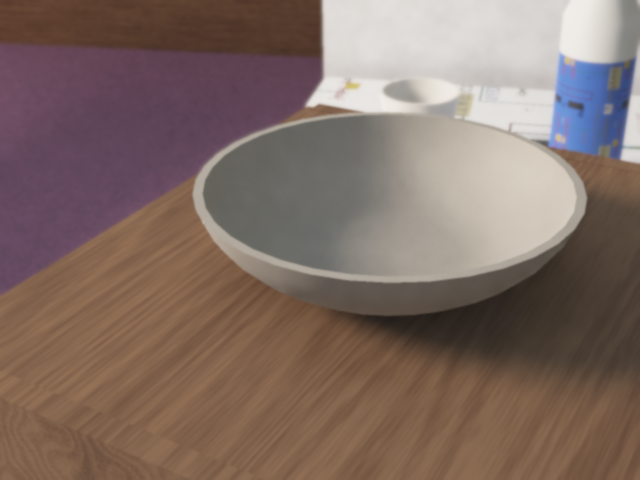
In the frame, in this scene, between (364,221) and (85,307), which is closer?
(85,307)

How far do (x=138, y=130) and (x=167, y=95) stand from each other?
367mm

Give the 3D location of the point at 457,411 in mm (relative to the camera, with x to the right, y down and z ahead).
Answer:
(35, 44, 235)

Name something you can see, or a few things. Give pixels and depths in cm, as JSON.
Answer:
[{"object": "bowl", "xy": [389, 210], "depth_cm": 32.5}]

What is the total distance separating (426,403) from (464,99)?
3.423 ft

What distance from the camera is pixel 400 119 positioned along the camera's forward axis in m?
0.337

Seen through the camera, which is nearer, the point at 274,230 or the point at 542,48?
the point at 274,230

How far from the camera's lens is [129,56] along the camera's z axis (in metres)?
4.068

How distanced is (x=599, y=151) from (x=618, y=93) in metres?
0.063

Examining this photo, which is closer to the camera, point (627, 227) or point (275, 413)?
point (275, 413)

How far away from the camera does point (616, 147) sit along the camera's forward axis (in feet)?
3.108

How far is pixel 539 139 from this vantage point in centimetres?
111.5

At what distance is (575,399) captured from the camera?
0.238 metres

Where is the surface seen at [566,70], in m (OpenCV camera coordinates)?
(0.248, -0.171, 0.922)

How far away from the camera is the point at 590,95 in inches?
36.00

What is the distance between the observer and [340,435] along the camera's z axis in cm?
22.7

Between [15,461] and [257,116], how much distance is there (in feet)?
10.478

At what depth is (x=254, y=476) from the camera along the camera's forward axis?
215 mm
